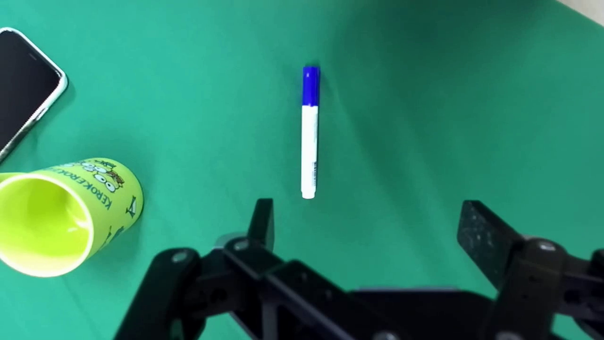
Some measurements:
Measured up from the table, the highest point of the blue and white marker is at 1.6 centimetres.
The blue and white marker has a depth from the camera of 33.1 centimetres.
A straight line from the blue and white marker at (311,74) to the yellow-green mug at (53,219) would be 29.2 centimetres long.
